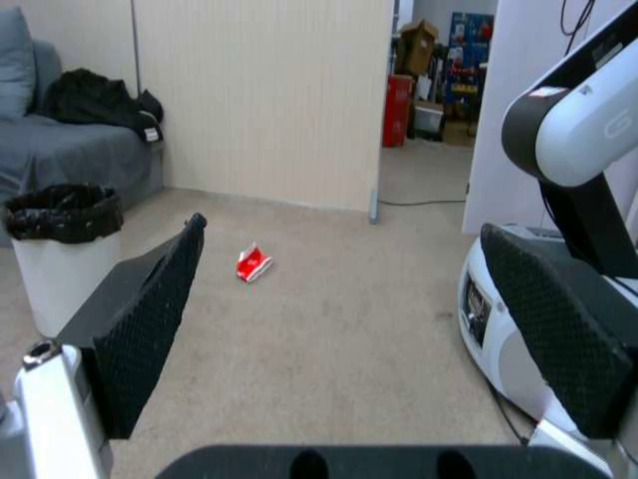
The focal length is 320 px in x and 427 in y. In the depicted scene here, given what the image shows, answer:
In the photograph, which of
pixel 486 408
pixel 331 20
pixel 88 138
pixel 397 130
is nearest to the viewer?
pixel 486 408

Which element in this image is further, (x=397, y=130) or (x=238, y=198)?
(x=397, y=130)

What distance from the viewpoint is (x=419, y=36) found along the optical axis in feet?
16.836

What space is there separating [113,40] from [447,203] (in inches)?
80.43

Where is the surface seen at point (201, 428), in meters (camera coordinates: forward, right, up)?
(0.654, -0.242, -0.282)

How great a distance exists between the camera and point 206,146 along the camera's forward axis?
1.822 meters

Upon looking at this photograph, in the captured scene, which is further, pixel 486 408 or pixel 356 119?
pixel 356 119

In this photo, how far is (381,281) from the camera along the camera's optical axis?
121.5 cm

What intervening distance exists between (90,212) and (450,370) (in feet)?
3.087

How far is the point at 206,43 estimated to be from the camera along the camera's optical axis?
5.515ft

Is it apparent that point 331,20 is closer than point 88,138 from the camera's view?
No

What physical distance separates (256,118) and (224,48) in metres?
0.303

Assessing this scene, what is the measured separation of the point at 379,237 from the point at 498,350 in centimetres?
84.1

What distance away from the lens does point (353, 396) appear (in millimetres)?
755

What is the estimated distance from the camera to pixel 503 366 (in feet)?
2.393

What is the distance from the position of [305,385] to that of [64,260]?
60.9 cm

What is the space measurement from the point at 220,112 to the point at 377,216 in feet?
3.105

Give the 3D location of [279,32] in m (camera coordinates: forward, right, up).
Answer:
(1.635, -0.213, 0.781)

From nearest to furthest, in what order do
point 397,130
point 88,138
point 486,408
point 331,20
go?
point 486,408 < point 88,138 < point 331,20 < point 397,130

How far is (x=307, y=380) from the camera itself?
2.575 ft

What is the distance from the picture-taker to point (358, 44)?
1.616 metres

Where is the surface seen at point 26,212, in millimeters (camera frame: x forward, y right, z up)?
(710, -649, 47)

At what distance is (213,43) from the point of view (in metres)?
1.677
